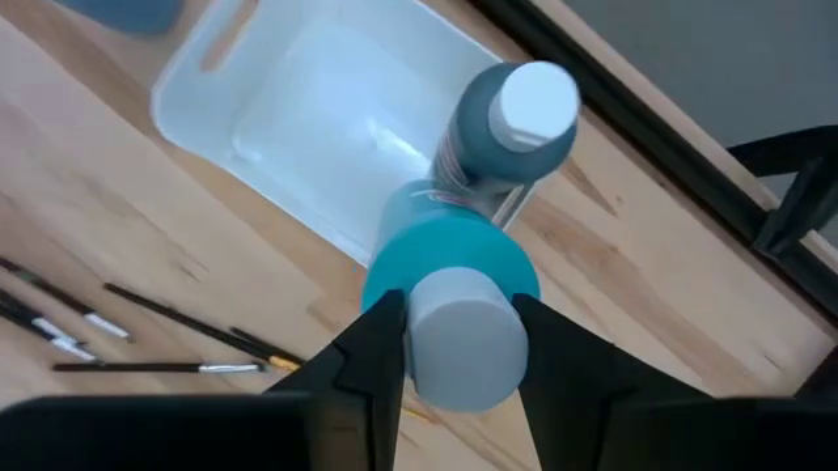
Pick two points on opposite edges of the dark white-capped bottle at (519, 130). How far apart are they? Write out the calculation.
Real span ~ 4.7 cm
Edges: (457, 106), (568, 150)
Span in pixels = sqrt((568 - 457)**2 + (150 - 106)**2) = 119 px
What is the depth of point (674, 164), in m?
0.305
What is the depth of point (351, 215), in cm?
30.8
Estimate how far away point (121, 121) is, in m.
0.304
